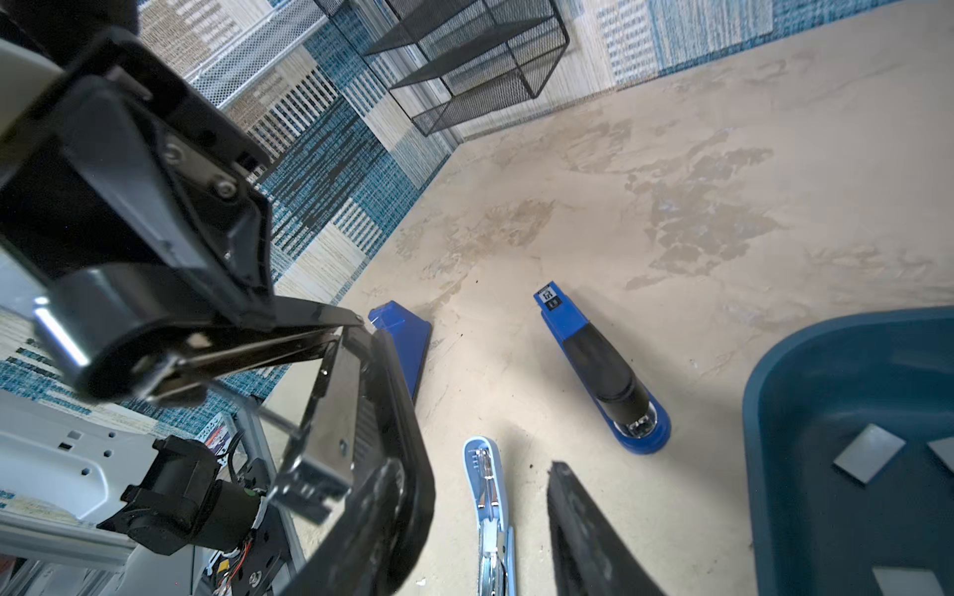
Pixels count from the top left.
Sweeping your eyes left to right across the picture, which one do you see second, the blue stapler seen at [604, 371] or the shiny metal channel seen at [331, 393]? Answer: the blue stapler
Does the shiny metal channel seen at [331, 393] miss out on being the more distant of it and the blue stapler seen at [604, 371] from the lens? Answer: yes
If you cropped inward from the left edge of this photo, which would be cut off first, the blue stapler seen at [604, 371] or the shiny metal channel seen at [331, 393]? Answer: the shiny metal channel
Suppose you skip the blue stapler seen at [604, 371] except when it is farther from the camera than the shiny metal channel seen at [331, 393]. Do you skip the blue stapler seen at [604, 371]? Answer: no
